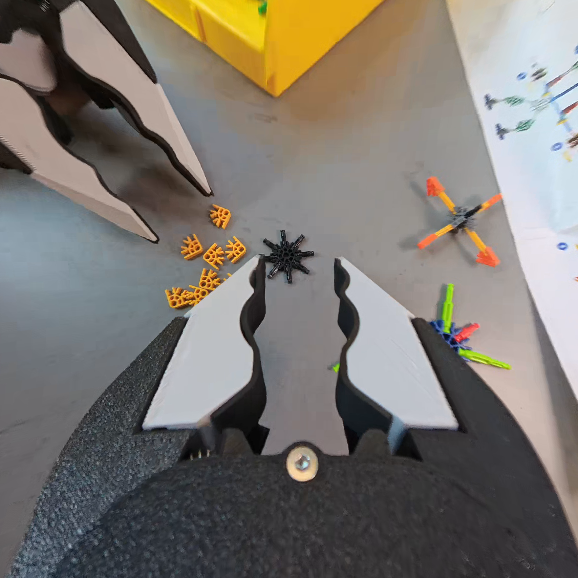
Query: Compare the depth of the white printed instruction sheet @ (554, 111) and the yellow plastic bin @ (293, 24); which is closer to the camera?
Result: The yellow plastic bin
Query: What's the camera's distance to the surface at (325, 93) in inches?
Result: Approximately 9.3 inches
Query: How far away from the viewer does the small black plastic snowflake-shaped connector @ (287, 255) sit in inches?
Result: Approximately 7.9 inches
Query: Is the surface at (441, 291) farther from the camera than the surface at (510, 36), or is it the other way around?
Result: The surface at (510, 36)
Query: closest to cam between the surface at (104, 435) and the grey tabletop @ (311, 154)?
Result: The surface at (104, 435)
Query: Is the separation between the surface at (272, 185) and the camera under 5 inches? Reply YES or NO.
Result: NO
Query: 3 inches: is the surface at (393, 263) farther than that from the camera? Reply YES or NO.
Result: YES
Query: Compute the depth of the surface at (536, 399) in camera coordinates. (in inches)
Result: Approximately 7.1 inches
